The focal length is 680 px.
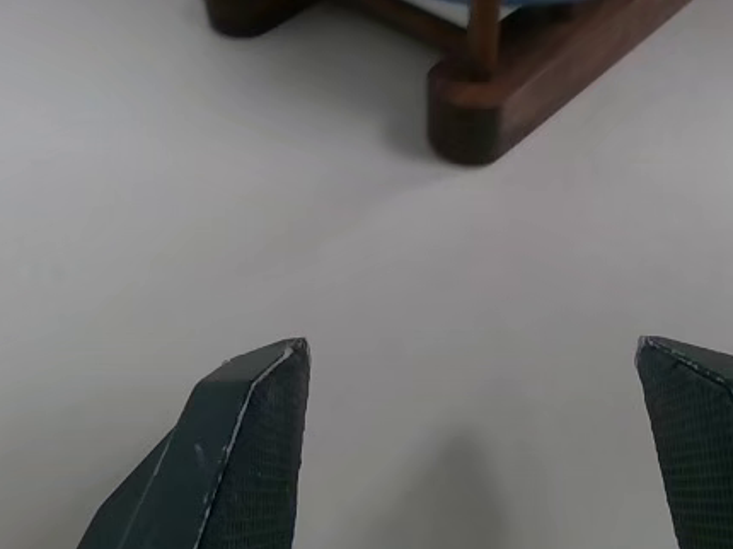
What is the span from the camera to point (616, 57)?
20.1cm

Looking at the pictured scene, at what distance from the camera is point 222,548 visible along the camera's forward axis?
64mm

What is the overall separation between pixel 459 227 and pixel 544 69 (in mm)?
48

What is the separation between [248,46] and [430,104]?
7.9cm

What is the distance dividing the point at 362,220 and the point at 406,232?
1.2 centimetres

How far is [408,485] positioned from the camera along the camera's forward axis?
0.120 meters

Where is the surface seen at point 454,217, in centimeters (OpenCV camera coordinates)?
(2.2, -1.4, 16.8)

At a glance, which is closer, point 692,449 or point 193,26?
point 692,449

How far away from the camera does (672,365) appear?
0.088 meters

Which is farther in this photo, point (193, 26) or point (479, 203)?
point (193, 26)

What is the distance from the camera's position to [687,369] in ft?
0.272

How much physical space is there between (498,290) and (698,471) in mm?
75

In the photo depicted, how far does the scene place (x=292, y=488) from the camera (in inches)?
3.54

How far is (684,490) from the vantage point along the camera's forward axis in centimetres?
8.4

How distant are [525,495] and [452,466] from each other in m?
0.014

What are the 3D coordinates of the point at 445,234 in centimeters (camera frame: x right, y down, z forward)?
(1.9, -1.0, 16.4)

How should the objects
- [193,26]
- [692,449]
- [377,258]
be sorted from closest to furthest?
[692,449] → [377,258] → [193,26]

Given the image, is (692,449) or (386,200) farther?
(386,200)

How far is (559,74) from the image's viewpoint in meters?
0.180

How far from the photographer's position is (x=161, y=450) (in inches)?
2.77

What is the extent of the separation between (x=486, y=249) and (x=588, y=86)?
0.238ft

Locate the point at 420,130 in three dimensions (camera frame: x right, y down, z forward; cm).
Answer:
(1.5, -4.0, 18.9)

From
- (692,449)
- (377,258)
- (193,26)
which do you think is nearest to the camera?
(692,449)
